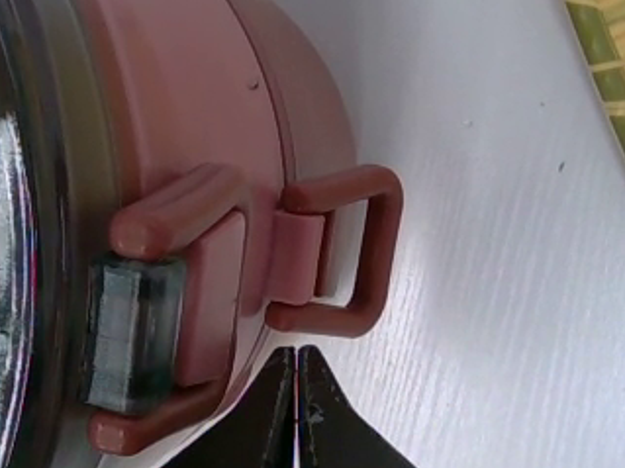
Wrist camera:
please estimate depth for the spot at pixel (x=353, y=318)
17.0 centimetres
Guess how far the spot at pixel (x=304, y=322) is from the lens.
15.7 centimetres
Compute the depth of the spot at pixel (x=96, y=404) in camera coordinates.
9.9 centimetres
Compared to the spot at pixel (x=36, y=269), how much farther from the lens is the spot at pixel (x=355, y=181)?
7.0 centimetres
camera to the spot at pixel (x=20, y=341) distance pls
9.4 centimetres
